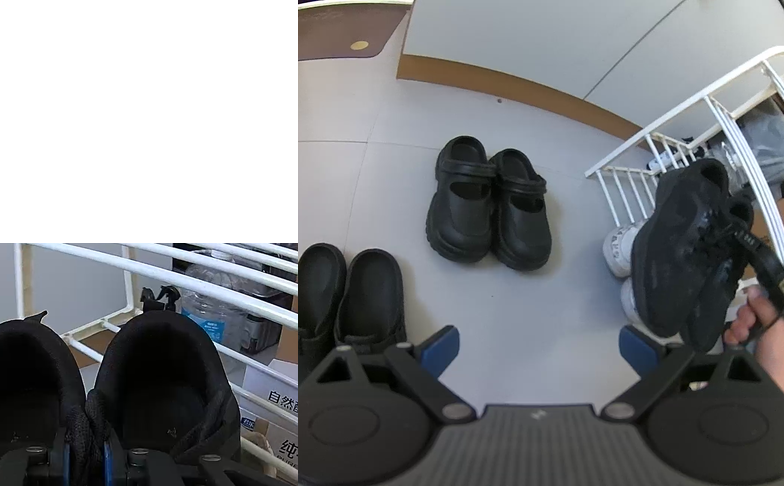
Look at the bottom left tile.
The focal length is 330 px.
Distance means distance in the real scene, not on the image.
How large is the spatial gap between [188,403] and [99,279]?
1.778ft

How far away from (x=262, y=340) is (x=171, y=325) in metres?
0.685

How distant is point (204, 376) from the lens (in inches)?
7.63

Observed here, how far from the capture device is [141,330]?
0.199 metres

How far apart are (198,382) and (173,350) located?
0.025m

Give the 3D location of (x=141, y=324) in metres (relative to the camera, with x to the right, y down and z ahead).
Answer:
(-0.005, -0.024, 0.200)

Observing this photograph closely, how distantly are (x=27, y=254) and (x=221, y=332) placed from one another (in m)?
0.477

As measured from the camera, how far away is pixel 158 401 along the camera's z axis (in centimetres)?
19.9

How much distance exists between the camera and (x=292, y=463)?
50.4 centimetres

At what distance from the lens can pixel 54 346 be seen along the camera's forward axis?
184 millimetres

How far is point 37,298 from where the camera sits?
2.020ft

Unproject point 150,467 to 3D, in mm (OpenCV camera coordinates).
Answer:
(1, 27, 83)

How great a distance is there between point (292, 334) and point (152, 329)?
19.53 inches

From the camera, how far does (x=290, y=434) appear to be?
1.594ft

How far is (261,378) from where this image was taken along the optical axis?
47.3 cm

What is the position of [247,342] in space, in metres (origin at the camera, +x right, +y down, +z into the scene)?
(0.257, -0.054, 0.817)

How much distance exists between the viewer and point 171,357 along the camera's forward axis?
0.206 meters

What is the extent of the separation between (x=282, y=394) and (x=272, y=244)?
22.1 cm
